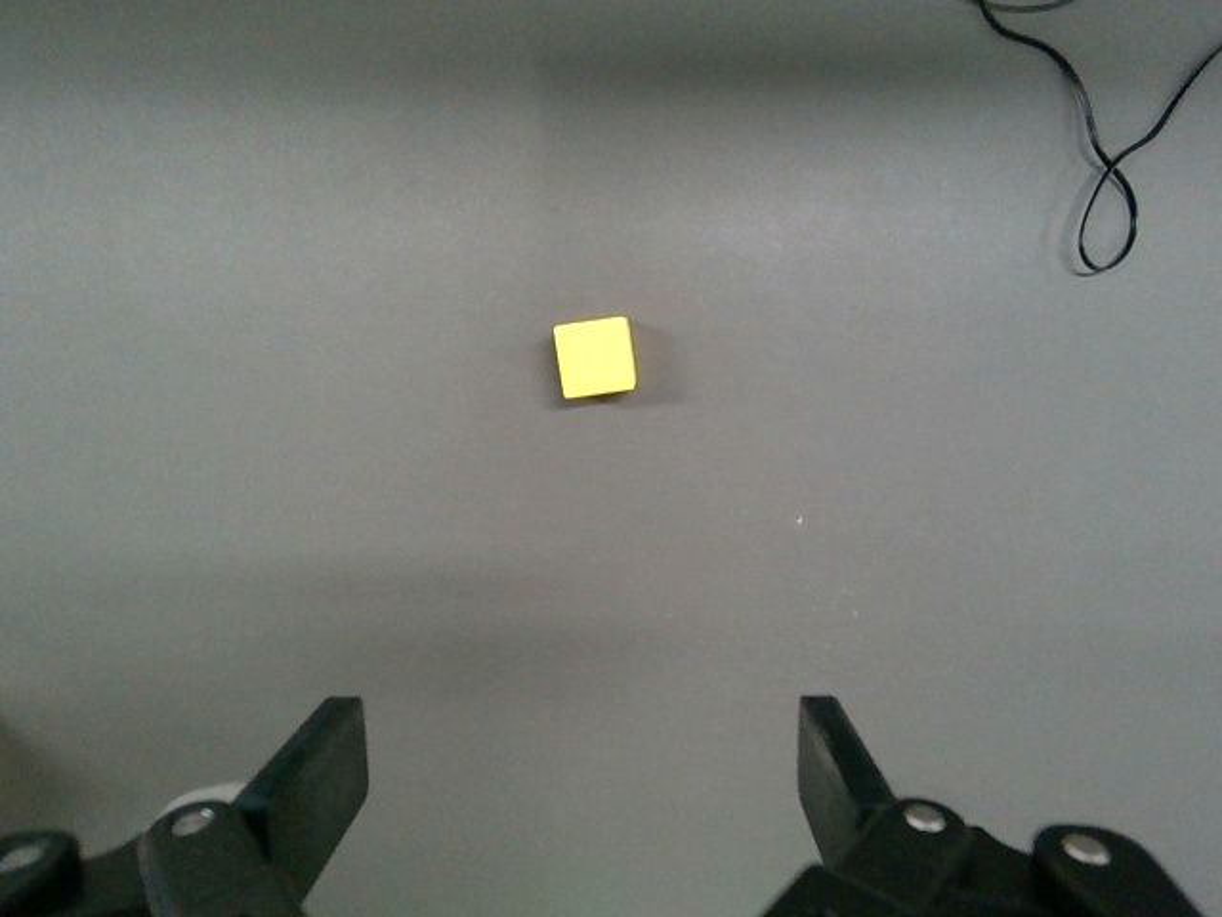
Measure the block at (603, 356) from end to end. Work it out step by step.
True size ≈ 5.2 cm
Edges: (558, 363), (633, 352)
Size in the image = sqrt((633 - 558)^2 + (363 - 352)^2) = 76 px
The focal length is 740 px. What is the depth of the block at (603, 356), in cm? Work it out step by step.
Depth = focal length * true size / size in the image = 740 * 5.2 / 76 = 50.6 cm
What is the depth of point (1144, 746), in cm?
57.9
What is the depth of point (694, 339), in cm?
54.3
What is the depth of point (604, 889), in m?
0.617
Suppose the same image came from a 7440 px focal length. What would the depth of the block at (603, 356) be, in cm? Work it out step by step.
Depth = focal length * true size / size in the image = 7440 * 5.2 / 76 = 509.1 cm
